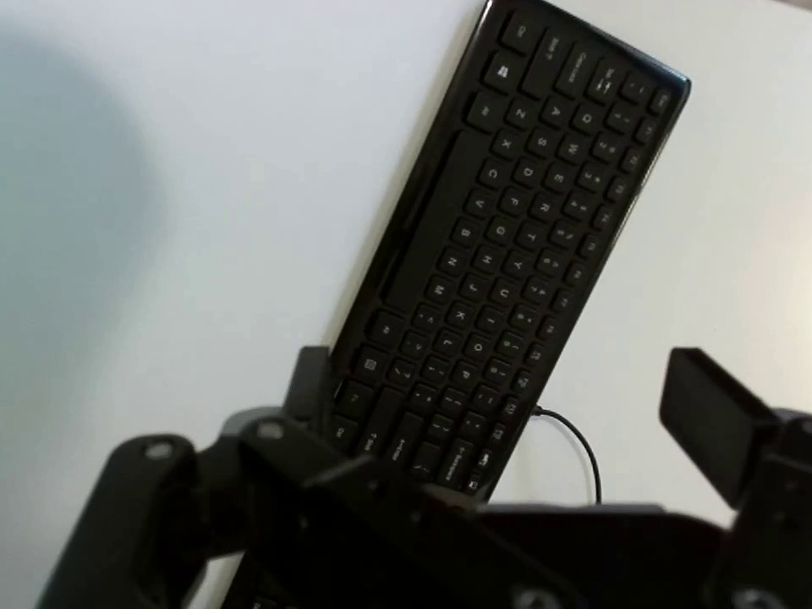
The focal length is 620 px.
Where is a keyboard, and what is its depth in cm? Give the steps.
Location: (562, 104)
Endpoints: (397, 204), (587, 298)
Apparent size = sqrt((587 - 397)^2 + (298 - 204)^2) = 212 px
True size ≈ 13.5 cm
Distance from the camera = focal length * true size / apparent size = 620 * 13.5 / 212 = 39.5 cm
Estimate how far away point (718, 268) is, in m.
0.432
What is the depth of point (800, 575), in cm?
7.2
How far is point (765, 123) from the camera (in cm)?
41.4
